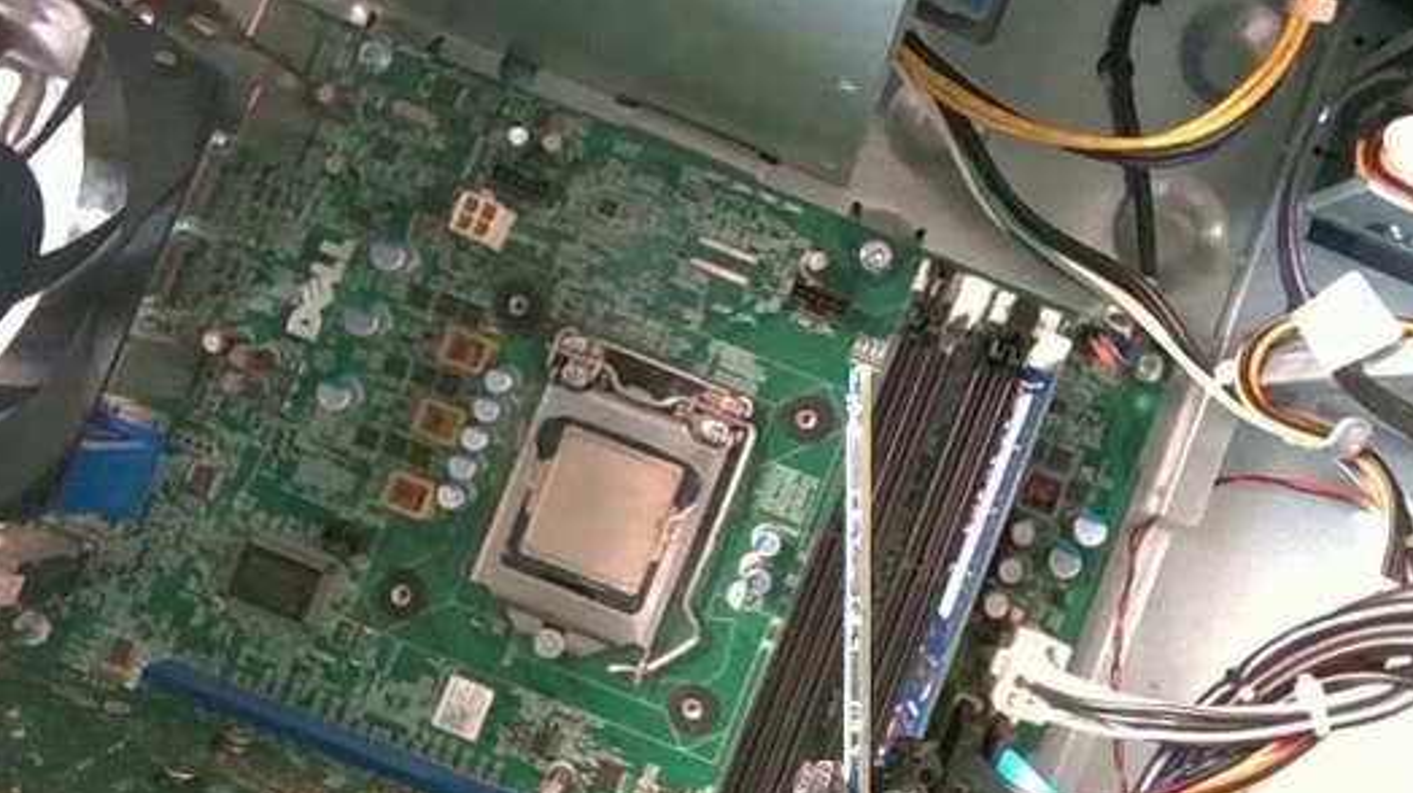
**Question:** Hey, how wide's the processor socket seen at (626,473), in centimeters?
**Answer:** 5.0 centimeters

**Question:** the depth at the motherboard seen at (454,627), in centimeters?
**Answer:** 25.7 centimeters

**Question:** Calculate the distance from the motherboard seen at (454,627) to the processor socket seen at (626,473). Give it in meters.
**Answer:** 0.056 meters

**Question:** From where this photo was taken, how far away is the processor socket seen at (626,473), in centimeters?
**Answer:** 25.4 centimeters

